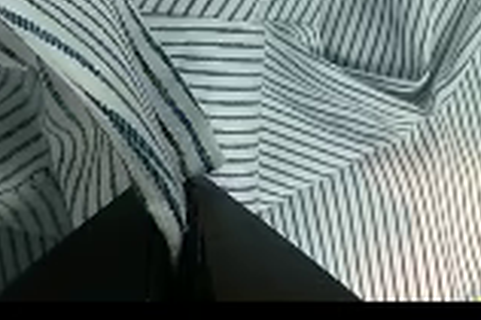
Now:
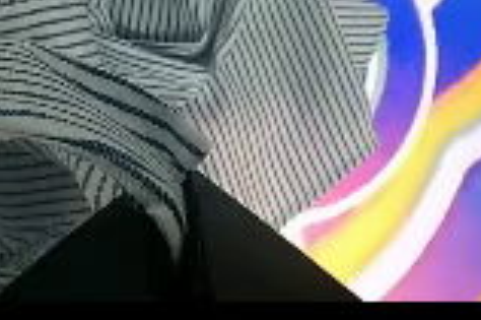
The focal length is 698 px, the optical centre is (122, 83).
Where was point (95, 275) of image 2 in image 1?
on the gripper
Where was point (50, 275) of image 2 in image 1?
on the gripper
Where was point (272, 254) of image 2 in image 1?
on the gripper
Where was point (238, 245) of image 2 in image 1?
on the gripper
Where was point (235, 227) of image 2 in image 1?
on the gripper
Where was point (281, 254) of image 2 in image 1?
on the gripper
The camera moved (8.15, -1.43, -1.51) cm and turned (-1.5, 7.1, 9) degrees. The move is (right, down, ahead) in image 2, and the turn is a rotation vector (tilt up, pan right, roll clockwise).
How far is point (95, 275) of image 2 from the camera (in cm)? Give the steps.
Match in image 1: it moves with the camera, so can't triangulate
Depth ≈ 10.8 cm
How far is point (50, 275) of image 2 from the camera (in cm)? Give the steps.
Match in image 1: it moves with the camera, so can't triangulate
Depth ≈ 10.9 cm
